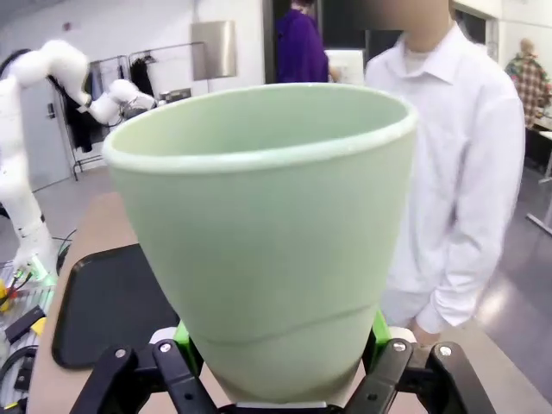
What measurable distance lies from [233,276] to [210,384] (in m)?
0.43

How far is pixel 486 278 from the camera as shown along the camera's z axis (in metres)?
0.54

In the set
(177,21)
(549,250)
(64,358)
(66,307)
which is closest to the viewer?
(64,358)

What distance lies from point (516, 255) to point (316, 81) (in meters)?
2.05

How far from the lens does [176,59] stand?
3.52 m

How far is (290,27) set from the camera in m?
2.11

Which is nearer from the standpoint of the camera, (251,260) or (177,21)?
(251,260)

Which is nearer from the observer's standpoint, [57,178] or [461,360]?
[461,360]

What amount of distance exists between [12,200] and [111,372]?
91.4cm

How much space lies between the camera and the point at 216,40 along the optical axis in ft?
11.91

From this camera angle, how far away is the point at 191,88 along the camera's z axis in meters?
3.76

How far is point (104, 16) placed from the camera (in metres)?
2.90

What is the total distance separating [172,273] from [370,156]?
48mm

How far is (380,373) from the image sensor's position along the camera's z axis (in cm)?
8.2

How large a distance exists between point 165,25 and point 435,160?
399.9 centimetres

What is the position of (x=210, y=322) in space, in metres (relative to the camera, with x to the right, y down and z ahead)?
(-0.017, 0.027, 0.073)

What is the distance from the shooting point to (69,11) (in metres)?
2.65

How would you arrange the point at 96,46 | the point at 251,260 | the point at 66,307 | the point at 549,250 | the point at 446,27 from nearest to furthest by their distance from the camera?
the point at 251,260, the point at 446,27, the point at 66,307, the point at 549,250, the point at 96,46

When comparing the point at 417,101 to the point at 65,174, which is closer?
the point at 417,101

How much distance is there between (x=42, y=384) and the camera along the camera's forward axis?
0.36 meters

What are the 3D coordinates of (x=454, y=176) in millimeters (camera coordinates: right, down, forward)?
(326, -71, 520)

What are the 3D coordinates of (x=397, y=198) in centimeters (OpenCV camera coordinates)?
(2.5, -0.3, 6.4)

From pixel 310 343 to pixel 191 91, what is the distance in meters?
4.22
